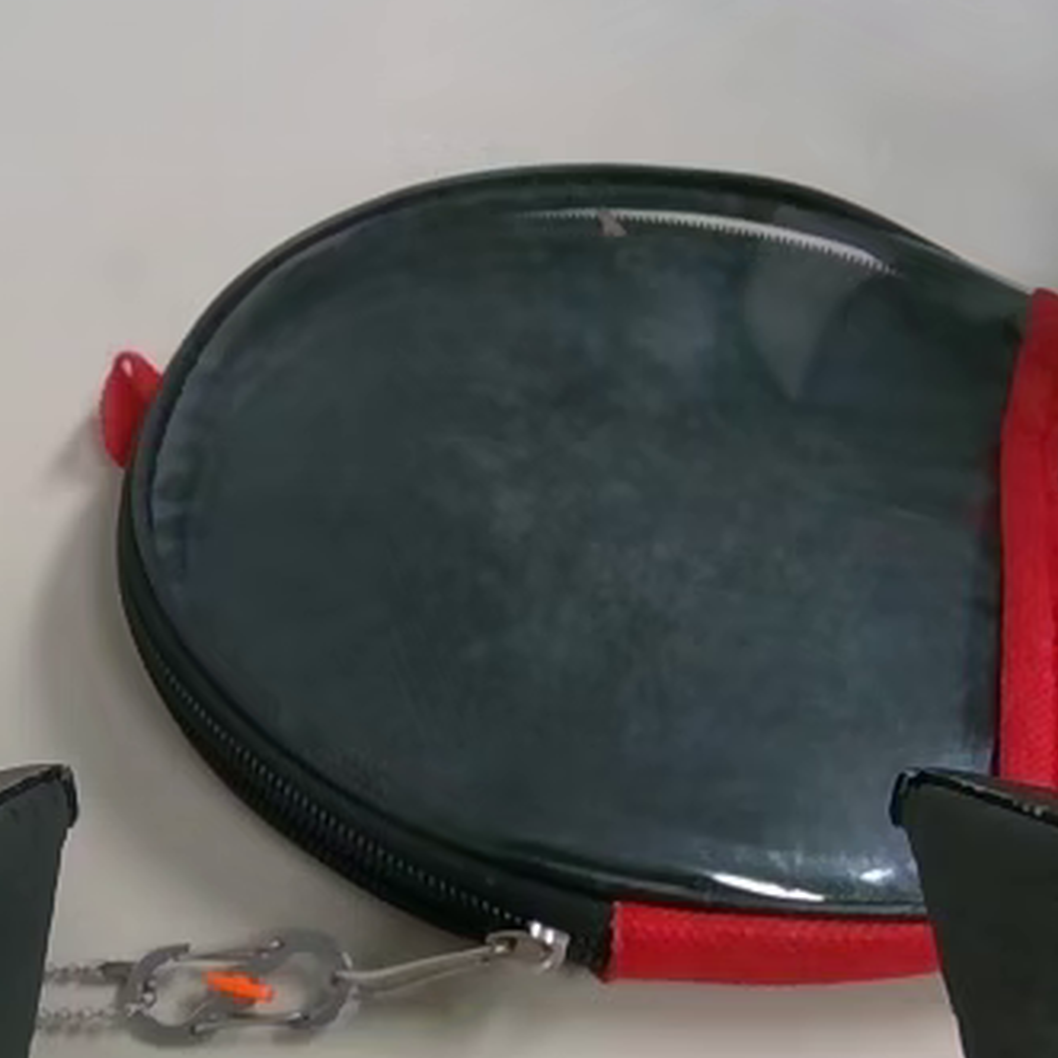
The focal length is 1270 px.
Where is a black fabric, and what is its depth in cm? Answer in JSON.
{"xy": [573, 522], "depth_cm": 21.4}
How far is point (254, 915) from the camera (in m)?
0.194
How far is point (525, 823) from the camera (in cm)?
18.0
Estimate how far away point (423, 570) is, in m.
0.208
